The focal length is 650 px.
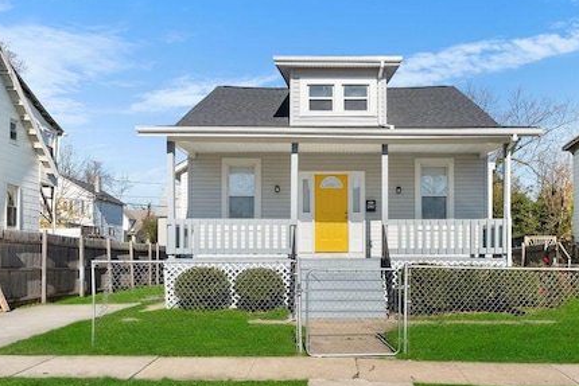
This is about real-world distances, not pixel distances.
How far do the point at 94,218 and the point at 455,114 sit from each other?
118ft

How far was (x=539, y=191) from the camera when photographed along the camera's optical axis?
42290 mm

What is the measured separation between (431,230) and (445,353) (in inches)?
260

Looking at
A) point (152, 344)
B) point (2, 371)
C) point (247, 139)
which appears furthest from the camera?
point (247, 139)

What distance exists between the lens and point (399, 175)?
1785cm

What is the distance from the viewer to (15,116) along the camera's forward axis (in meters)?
24.2

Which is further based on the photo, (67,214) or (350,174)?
(67,214)

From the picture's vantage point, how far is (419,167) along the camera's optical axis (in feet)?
58.3

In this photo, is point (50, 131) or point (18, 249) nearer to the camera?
point (18, 249)

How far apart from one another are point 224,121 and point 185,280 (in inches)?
192

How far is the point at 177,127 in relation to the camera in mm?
15648

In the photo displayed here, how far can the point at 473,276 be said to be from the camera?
1329 cm

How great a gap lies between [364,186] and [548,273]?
17.5 feet

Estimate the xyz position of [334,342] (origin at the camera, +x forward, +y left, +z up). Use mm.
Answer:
(10680, -752, -2490)

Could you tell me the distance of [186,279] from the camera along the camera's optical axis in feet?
47.0

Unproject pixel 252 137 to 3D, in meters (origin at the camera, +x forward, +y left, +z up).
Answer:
(15.67, 0.87, 1.31)

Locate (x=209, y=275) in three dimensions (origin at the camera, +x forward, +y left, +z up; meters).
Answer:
(14.27, 1.74, -1.80)

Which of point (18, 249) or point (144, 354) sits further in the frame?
point (18, 249)

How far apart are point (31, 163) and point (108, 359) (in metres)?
17.8

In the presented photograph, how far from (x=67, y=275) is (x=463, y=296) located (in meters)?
11.8

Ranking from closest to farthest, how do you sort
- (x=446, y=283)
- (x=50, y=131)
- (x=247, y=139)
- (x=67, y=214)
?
(x=446, y=283) → (x=247, y=139) → (x=50, y=131) → (x=67, y=214)

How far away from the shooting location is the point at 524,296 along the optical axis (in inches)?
526

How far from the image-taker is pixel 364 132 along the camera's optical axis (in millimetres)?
15390
